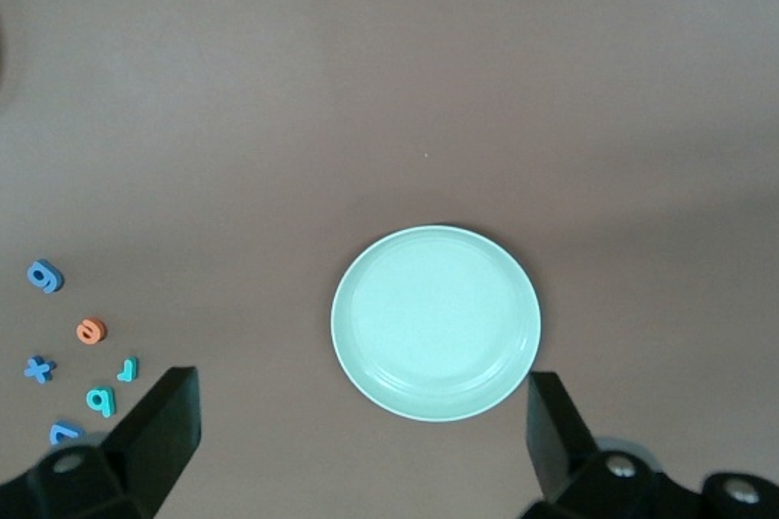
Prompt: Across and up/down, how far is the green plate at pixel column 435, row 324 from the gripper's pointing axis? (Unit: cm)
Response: right by 4.4 cm, down by 12.6 cm

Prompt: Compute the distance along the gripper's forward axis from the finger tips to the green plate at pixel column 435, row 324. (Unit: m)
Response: 0.373 m

